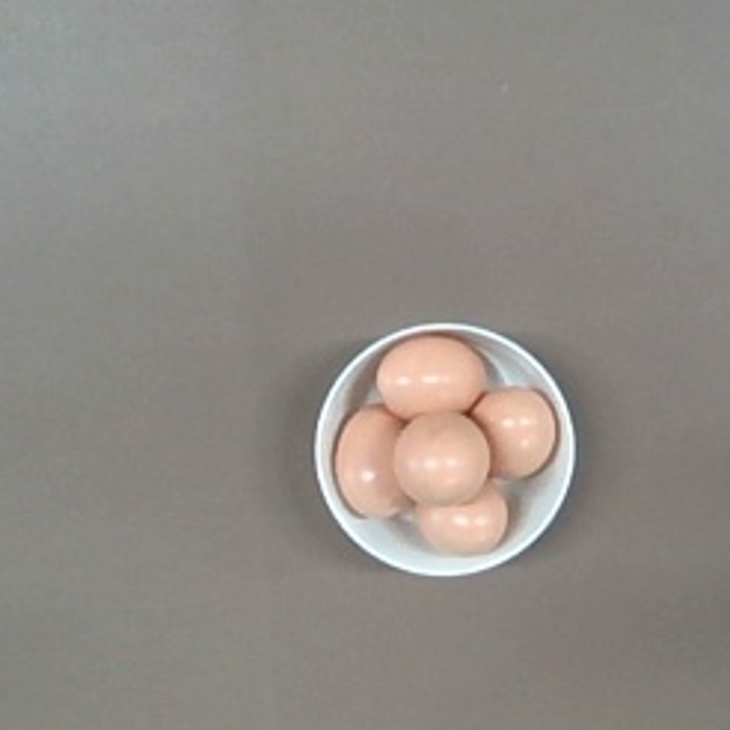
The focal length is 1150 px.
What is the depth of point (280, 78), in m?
0.542
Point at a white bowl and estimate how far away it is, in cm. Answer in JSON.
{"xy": [396, 541], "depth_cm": 54.8}
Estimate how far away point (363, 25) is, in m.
0.538
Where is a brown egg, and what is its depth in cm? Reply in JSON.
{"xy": [443, 458], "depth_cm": 50.5}
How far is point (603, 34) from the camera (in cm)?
53.8
